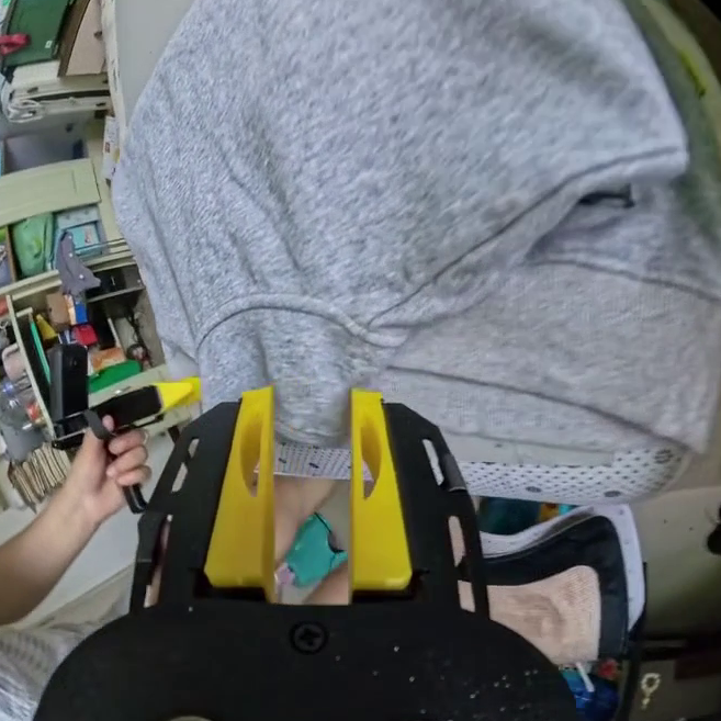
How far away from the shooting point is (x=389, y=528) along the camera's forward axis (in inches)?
2.63

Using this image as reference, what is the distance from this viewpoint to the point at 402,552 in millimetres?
61

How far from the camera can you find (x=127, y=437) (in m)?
0.23

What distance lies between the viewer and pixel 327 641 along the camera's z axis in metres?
0.04

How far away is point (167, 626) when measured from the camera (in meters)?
0.03

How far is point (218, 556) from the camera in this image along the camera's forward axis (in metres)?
0.05

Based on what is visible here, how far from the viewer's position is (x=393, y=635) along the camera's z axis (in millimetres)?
40

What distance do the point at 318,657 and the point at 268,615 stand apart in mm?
12

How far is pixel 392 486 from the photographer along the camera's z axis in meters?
0.08

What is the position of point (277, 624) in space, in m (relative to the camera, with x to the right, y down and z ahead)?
(-0.013, 0.045, 0.039)

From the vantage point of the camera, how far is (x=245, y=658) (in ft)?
0.11

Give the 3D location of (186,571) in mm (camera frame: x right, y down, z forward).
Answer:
(-37, 45, 50)

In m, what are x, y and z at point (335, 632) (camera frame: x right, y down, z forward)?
(-0.003, 0.046, 0.040)
